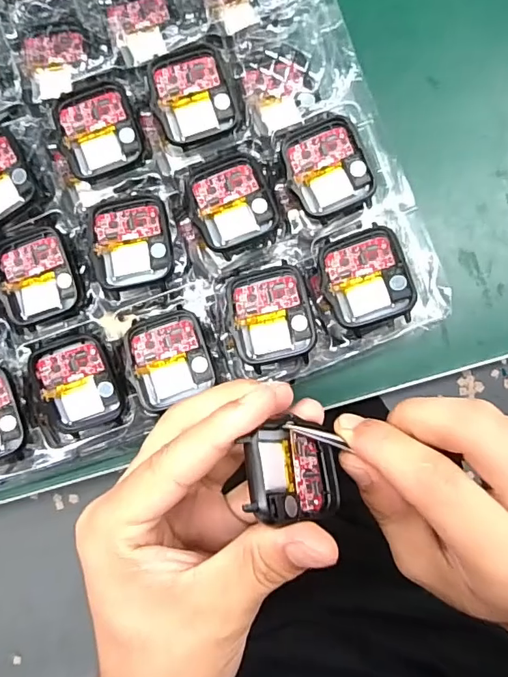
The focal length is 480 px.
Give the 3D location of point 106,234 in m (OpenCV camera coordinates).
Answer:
(-0.070, -0.049, 0.229)

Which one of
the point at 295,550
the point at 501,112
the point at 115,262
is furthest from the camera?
the point at 501,112

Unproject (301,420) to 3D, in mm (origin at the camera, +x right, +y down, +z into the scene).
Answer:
(19, 32, 190)

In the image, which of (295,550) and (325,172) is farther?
(325,172)

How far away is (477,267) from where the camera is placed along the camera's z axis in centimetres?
28.1

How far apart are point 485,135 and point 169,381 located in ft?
0.75

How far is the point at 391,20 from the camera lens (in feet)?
0.93

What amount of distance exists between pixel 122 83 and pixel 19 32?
2.39 inches

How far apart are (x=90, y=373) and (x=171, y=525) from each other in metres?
0.08

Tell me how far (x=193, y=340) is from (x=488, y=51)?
23.9 centimetres

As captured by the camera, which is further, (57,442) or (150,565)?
(57,442)

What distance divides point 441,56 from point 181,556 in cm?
29.7

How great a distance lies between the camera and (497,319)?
281 millimetres

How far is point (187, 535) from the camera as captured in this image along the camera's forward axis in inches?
8.25

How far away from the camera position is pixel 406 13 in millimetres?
282

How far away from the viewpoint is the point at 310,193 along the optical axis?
23.3 cm

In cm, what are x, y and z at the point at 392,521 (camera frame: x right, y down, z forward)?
(5.6, 7.4, 19.6)

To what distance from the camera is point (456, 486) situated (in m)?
0.17

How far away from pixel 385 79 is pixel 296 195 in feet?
0.36

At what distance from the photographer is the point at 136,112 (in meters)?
0.24

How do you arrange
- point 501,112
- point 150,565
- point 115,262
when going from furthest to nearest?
point 501,112
point 115,262
point 150,565

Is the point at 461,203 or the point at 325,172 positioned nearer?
the point at 325,172

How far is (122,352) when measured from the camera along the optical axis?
0.739 feet
